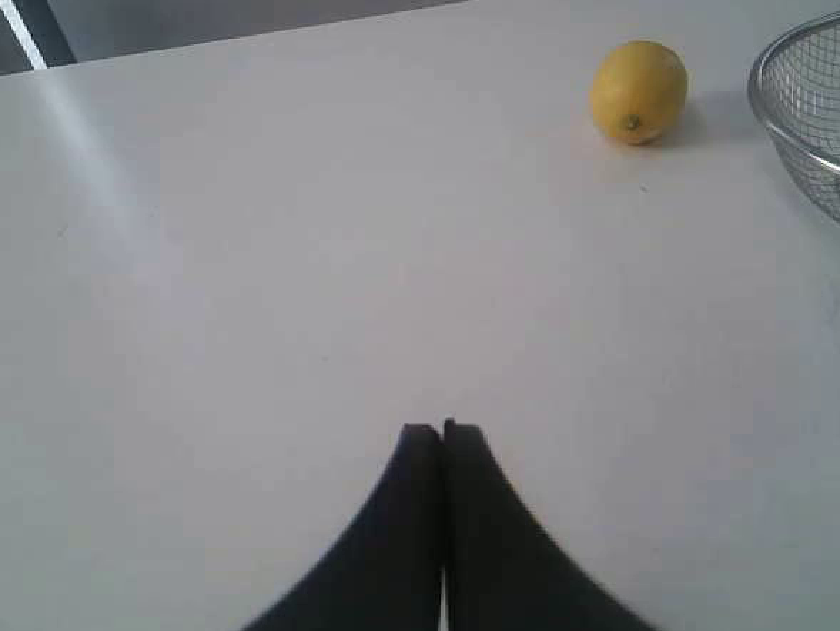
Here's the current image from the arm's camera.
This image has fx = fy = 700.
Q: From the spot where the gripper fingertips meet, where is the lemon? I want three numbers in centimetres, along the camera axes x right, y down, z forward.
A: (11.6, -14.2, 28.3)
